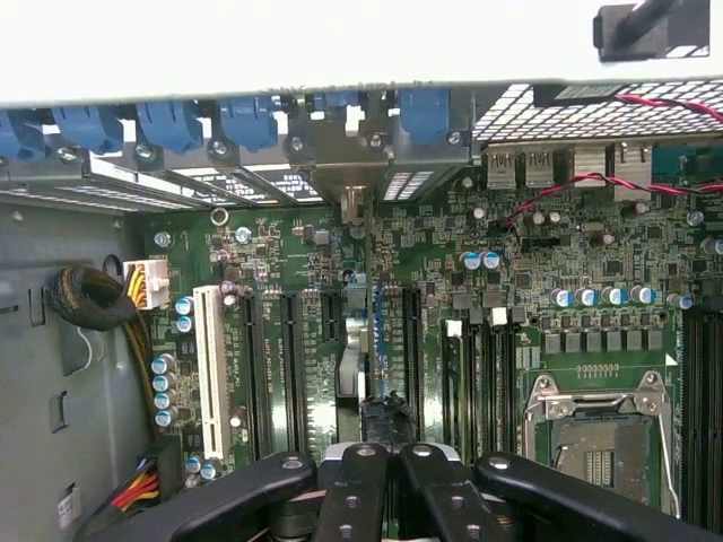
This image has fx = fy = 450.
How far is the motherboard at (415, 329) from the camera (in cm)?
23.2
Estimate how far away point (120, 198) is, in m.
0.16
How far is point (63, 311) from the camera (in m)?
0.16
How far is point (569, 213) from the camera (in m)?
0.22
